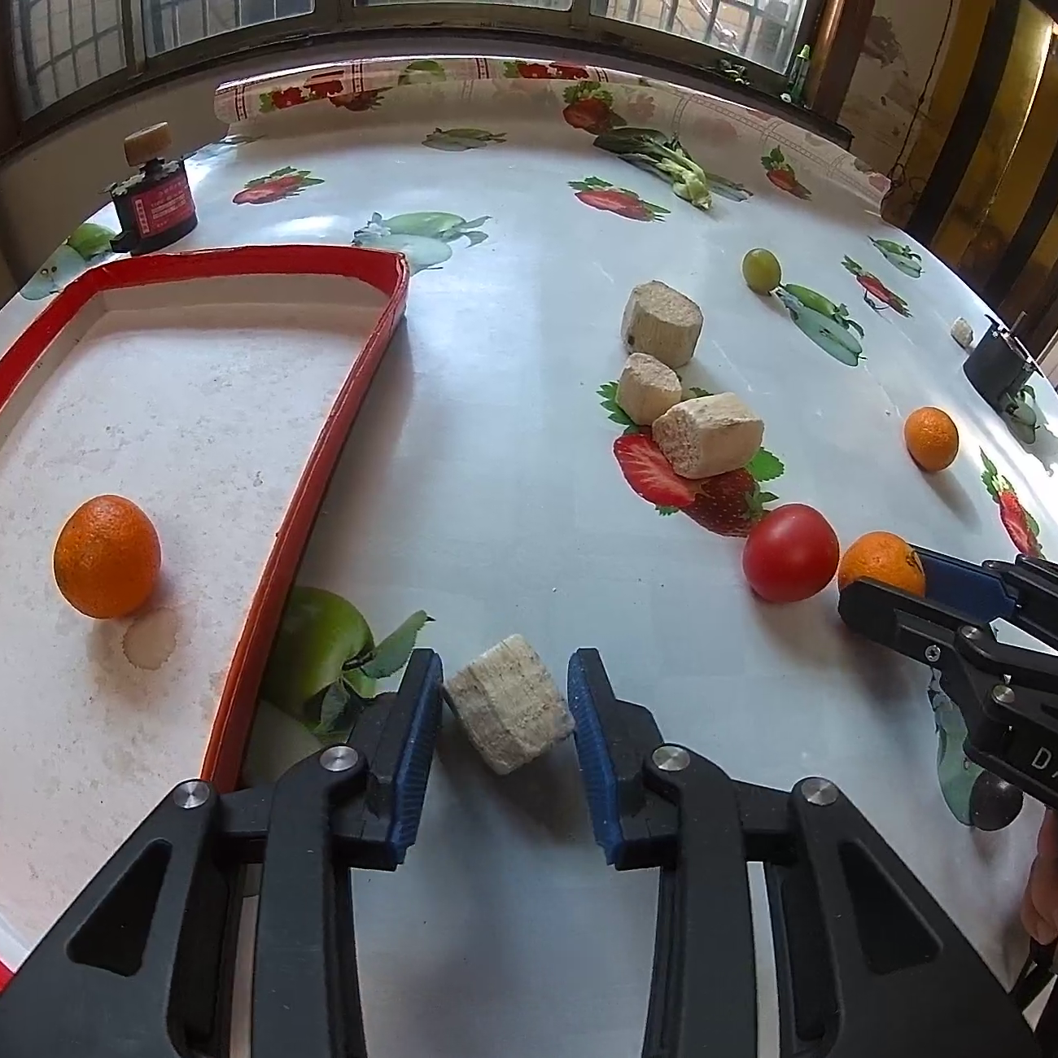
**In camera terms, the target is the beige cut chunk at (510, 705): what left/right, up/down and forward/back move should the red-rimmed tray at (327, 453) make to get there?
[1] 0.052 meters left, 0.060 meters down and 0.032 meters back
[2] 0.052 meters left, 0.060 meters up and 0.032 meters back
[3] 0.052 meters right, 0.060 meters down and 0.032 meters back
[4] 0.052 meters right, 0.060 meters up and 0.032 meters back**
3

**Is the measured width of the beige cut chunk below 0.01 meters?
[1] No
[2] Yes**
1

